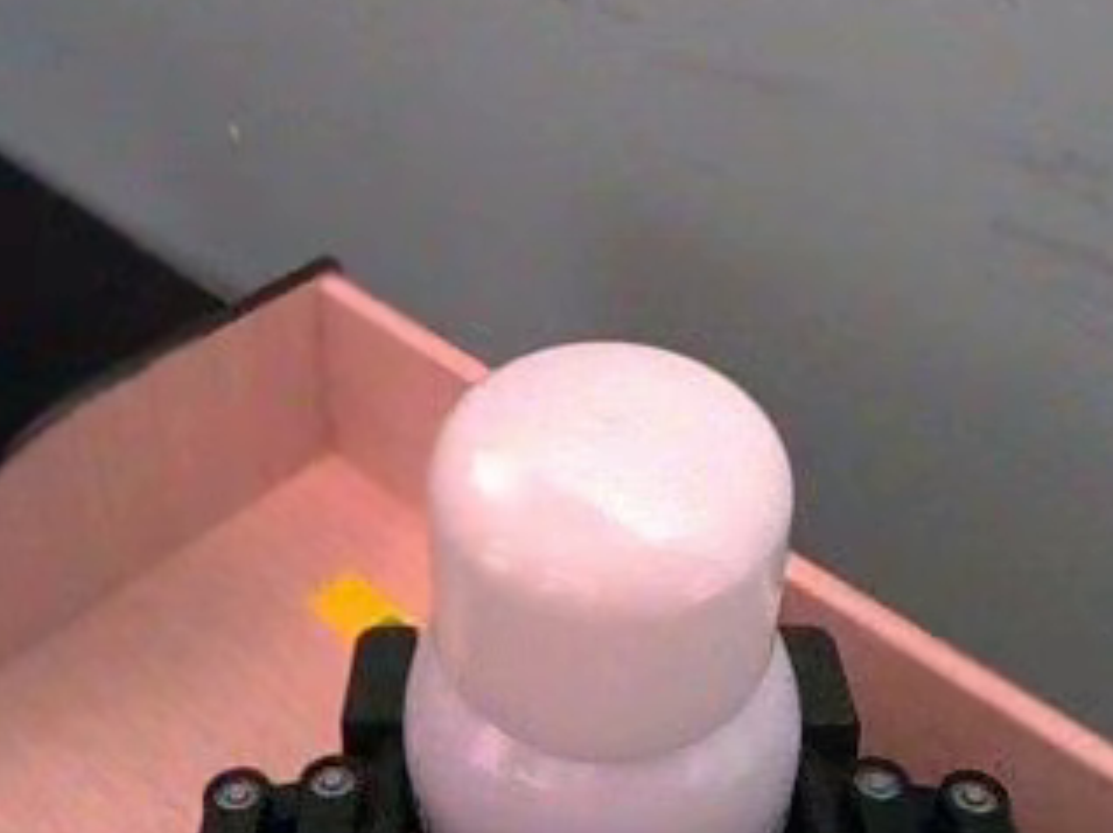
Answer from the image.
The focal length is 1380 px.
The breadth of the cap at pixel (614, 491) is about 0.032 m.
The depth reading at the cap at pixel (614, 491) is 0.120 m.
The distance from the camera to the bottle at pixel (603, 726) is 0.124 m.
